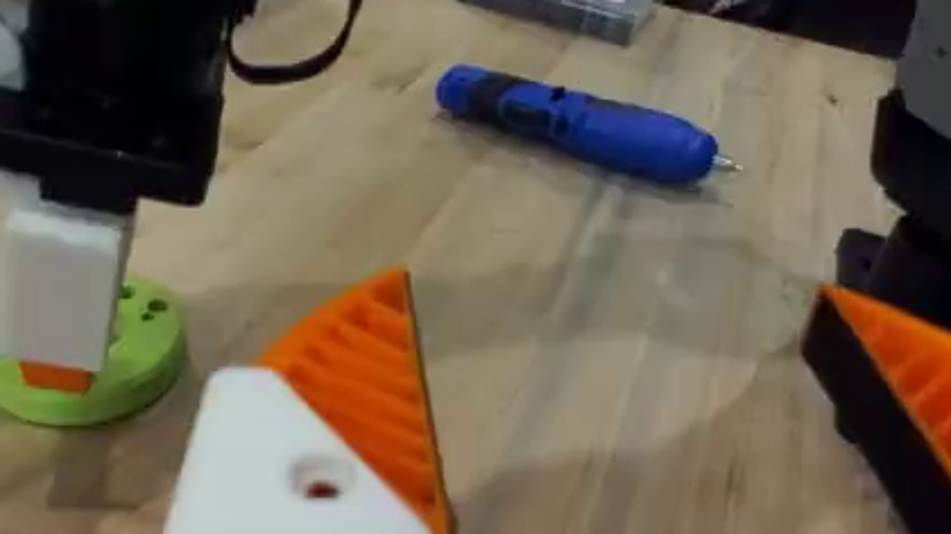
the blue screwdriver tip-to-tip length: 0.207 meters
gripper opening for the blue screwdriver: 0.045 meters
